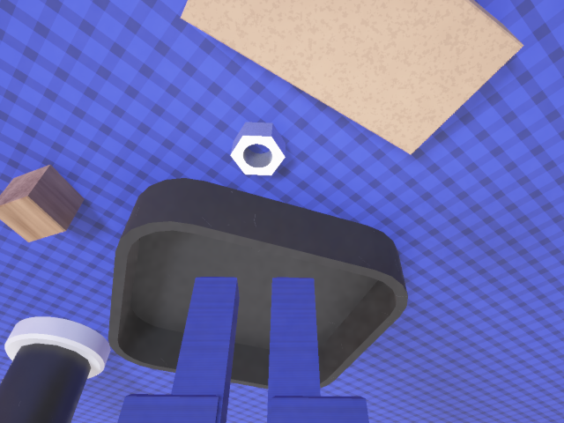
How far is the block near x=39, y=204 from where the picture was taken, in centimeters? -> Approximately 23.2 centimeters.
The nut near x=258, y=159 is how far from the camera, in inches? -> Approximately 9.2 inches.
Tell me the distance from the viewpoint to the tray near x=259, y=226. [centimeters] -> Approximately 24.1 centimeters.
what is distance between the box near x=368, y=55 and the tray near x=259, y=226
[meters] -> Approximately 0.114 meters.
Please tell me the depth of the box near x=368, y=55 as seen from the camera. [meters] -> Approximately 0.170 meters.
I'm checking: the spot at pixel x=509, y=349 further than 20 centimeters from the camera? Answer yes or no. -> Yes.
